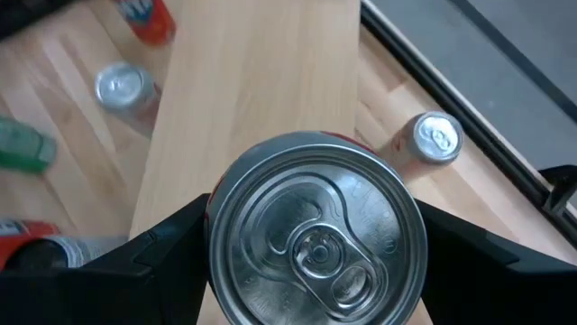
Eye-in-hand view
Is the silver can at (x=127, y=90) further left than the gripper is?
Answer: Yes.
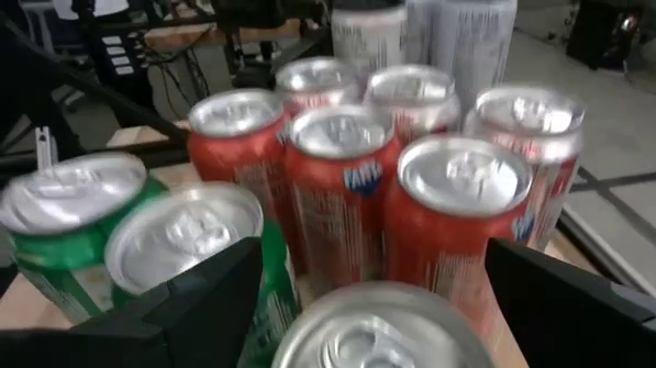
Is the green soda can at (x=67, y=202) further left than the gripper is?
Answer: Yes.
